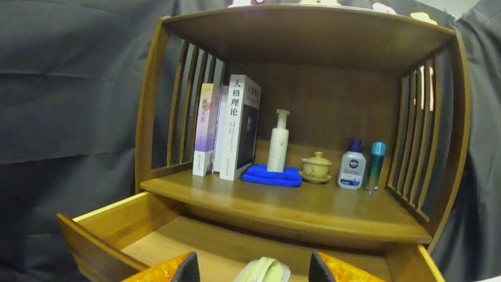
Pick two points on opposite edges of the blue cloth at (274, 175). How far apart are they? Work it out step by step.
Physical size: about 12.9 cm
Edges: (244, 172), (301, 178)
Size in pixels = sqrt((301 - 244)^2 + (178 - 172)^2) = 57 px
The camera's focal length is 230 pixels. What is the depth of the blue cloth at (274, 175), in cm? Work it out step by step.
Depth = focal length * physical size / size in pixels = 230 * 12.9 / 57 = 52.1 cm
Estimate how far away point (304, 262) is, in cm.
37.4
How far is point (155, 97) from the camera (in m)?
0.39
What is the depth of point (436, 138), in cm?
33.3
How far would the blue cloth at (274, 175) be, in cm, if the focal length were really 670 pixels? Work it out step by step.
Depth = focal length * physical size / size in pixels = 670 * 12.9 / 57 = 151.6 cm
